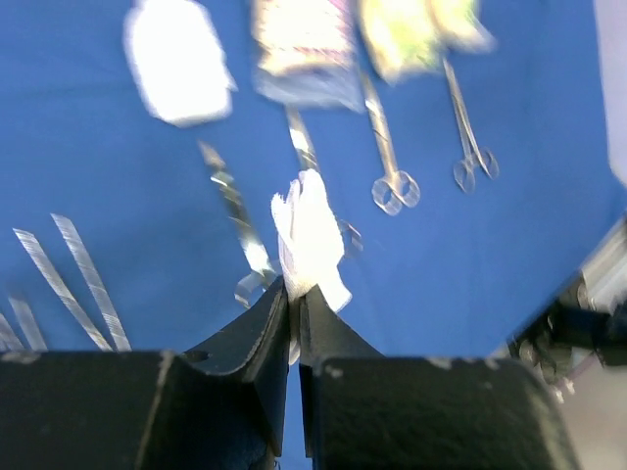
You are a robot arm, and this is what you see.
Length of the straight line joining point (455, 186) and point (381, 314) (cm)?
=> Approx. 16.8 cm
What's the depth of point (588, 190) in this frame (cm)?
=> Approx. 57.6 cm
What's the depth of point (368, 194) in this frame (cm)?
=> Approx. 35.8 cm
I'd like the distance from the camera to point (381, 314). (Unit: cm)
=> Approx. 36.6 cm
Is point (44, 336) nearer to the camera than point (444, 227), or the other way round?
=> Point (44, 336)
How far is point (455, 186) from me, looking through this camera (cm)?
=> Approx. 42.2 cm
distance camera point (429, 322)
(Unit: cm)
=> Approx. 39.9 cm
Straight-line distance, point (588, 190) to point (44, 336) (cm)?
=> Approx. 68.8 cm
